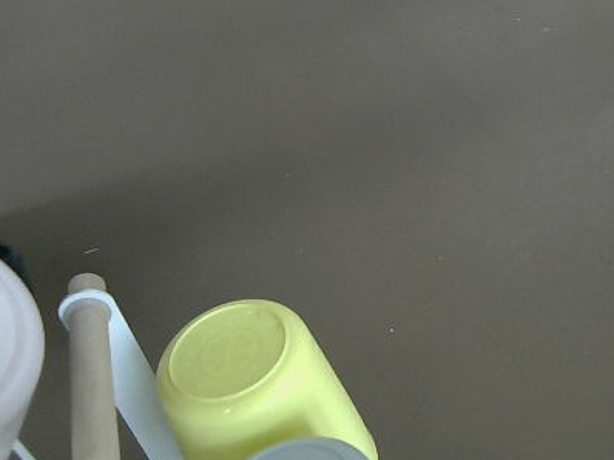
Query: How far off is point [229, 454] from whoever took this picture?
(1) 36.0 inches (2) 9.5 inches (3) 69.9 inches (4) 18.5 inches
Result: 2
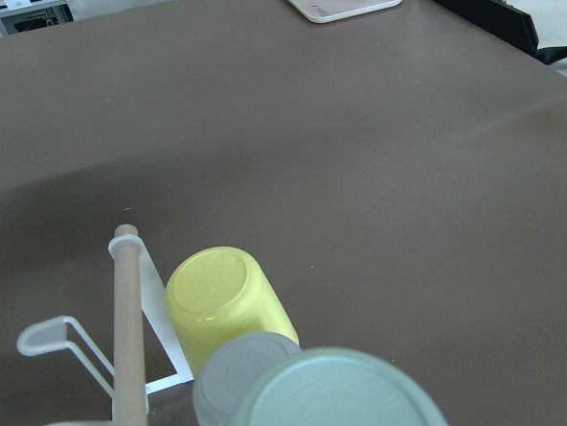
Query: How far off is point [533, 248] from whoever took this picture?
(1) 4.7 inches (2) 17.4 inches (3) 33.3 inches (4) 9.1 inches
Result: 2
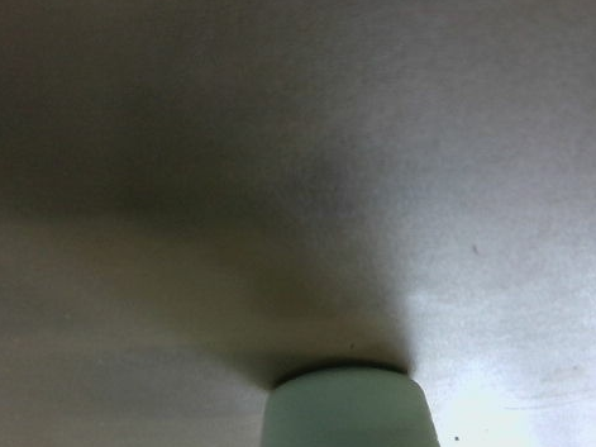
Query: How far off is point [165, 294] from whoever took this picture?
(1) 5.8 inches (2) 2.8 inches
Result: 1
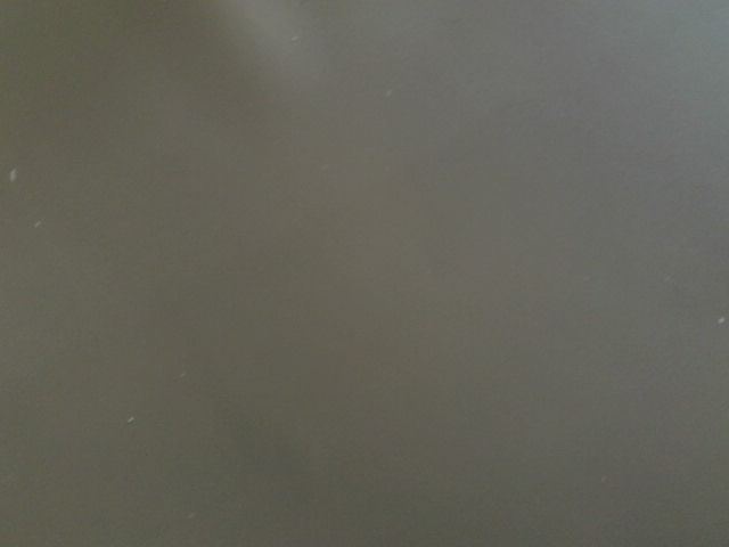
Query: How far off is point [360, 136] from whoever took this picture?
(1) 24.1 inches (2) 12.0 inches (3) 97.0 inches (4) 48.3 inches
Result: 2
